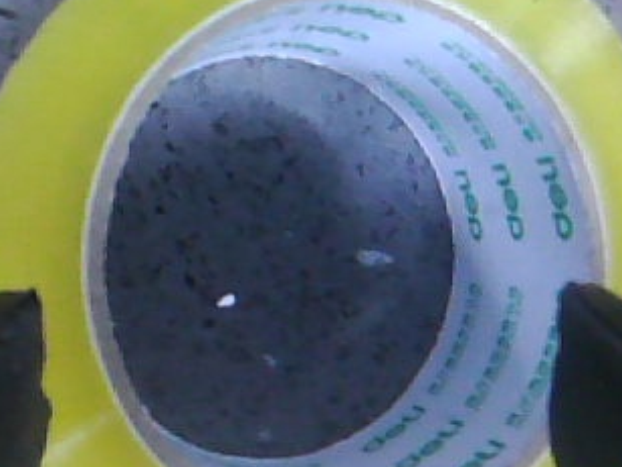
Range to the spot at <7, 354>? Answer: 9.9 centimeters
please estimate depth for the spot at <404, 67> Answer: 17.3 centimeters
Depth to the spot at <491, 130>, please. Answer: 17.1 centimeters
